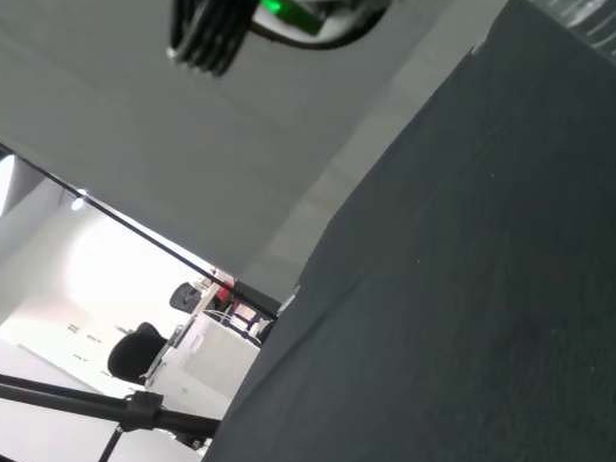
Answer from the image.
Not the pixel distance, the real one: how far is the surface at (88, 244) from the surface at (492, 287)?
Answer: Around 7.216 m.
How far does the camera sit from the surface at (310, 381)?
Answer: About 0.460 m from the camera.
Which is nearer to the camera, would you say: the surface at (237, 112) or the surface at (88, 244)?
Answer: The surface at (237, 112), by the look of it.
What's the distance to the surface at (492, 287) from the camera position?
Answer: It's roughly 0.272 m from the lens.
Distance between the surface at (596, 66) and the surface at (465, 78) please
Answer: Roughly 0.316 m in a straight line.
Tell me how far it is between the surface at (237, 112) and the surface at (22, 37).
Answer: It comes to 0.586 m.
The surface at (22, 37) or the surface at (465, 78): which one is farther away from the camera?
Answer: It's the surface at (22, 37).
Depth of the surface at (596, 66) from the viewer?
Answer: 0.322 m.
